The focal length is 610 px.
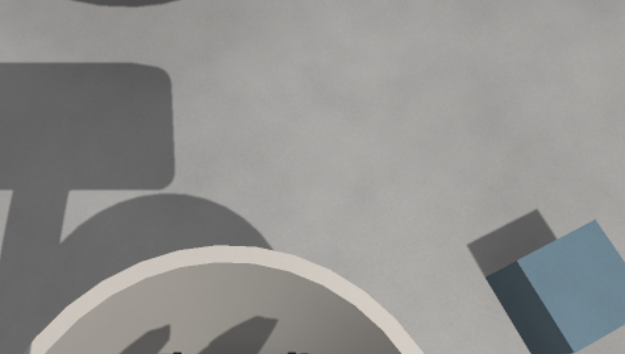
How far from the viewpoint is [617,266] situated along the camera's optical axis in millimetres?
186

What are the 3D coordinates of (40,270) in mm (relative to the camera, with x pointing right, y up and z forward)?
(-91, -31, 203)

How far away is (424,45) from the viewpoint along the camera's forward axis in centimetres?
24.1

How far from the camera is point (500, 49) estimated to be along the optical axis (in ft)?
0.794

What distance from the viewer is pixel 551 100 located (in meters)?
0.236

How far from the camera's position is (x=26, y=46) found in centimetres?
23.0

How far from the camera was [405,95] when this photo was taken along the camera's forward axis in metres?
0.233

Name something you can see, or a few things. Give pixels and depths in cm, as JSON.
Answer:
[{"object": "block", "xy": [570, 292], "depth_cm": 18.3}]

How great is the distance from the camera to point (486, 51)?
24.1 cm

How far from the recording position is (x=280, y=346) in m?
0.166
